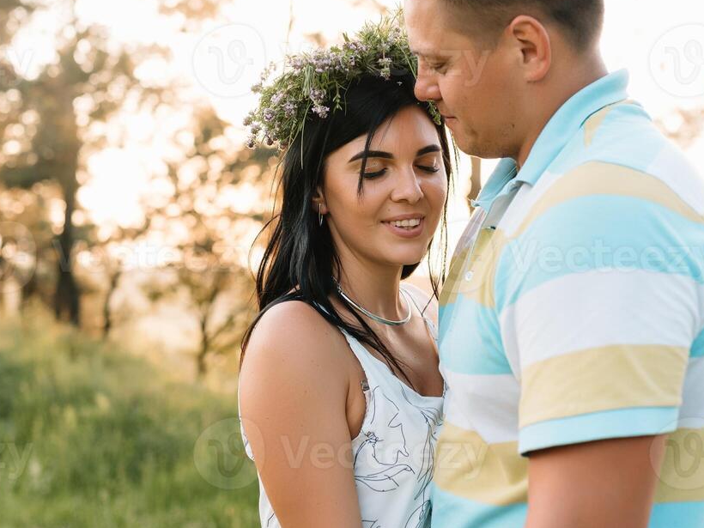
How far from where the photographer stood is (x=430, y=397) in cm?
238

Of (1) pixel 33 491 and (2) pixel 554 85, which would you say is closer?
(2) pixel 554 85

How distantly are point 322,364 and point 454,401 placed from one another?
474mm

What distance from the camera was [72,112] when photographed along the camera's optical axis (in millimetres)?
17720

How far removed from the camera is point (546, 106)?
1.69 meters

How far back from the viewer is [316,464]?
6.51 ft

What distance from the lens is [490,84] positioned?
1.72m

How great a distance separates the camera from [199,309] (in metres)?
19.0

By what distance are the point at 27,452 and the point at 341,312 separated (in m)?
7.60

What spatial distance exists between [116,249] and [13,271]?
20.3 ft

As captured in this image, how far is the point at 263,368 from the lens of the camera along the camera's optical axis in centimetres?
208

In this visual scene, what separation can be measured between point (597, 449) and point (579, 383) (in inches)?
3.8

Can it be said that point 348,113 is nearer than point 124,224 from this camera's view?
Yes

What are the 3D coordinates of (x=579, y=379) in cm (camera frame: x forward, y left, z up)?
(128, -32, -16)

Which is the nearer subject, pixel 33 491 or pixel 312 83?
pixel 312 83

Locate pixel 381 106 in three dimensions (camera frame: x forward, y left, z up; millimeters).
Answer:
(2491, -79, 430)

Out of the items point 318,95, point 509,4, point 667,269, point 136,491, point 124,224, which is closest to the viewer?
point 667,269

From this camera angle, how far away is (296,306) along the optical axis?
2.23 m

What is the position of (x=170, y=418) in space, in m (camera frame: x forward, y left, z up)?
(9.71, 1.98, -1.68)

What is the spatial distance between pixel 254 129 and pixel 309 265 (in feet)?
1.66

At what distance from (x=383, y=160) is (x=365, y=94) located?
194 millimetres

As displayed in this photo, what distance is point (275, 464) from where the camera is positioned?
197 cm

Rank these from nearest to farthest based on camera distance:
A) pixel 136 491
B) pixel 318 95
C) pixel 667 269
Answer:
1. pixel 667 269
2. pixel 318 95
3. pixel 136 491
